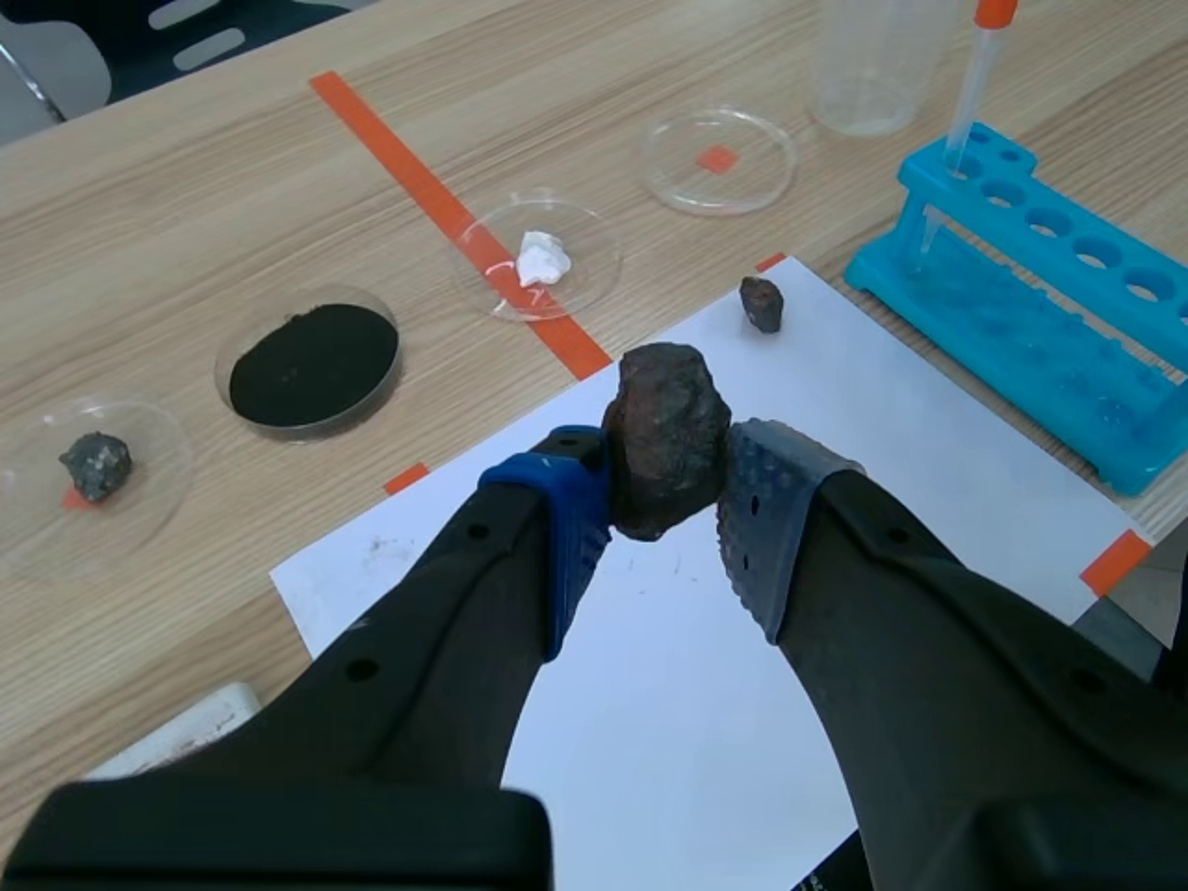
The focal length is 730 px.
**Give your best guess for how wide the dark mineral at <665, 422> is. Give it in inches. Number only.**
0.8

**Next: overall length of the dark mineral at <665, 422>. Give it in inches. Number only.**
1.3

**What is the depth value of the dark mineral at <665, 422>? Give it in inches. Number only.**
5.0

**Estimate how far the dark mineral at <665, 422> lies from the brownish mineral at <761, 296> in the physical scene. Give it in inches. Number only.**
9.2

